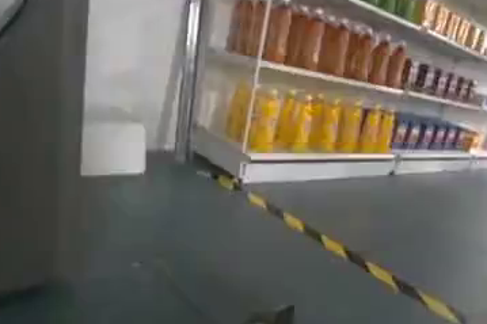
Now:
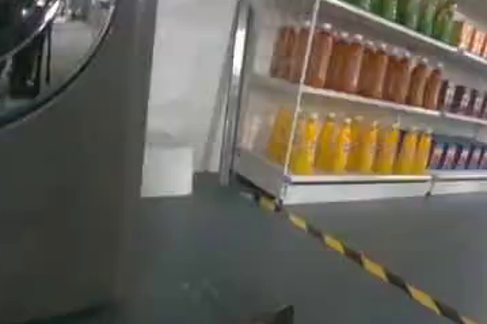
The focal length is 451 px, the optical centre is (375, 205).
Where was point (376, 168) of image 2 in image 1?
[338, 147]
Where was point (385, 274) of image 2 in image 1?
[345, 252]
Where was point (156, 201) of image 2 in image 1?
[108, 180]
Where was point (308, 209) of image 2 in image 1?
[268, 188]
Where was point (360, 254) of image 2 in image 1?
[320, 233]
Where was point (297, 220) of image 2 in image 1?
[256, 199]
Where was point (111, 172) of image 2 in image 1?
[46, 145]
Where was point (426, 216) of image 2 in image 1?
[389, 195]
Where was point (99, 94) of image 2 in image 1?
[28, 59]
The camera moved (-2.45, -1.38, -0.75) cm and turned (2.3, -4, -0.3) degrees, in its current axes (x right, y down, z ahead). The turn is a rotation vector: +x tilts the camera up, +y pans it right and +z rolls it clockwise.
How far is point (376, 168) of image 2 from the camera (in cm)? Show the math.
Match in image 1: (338, 147)
Lens distortion: small
Corrected for the turn = (338, 147) rotated by (-2.3, 4, 0.3) degrees = (370, 165)
Parallax in x = 370 - 376 = -6 px, too small to triangulate
Depth: about 210.0 cm
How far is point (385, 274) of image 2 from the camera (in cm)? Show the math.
Match in image 1: (345, 252)
Lens distortion: small
Corrected for the turn = (345, 252) rotated by (-2.3, 4, 0.3) degrees = (376, 270)
Parallax in x = 376 - 385 = -9 px, too small to triangulate
Depth: about 129.4 cm
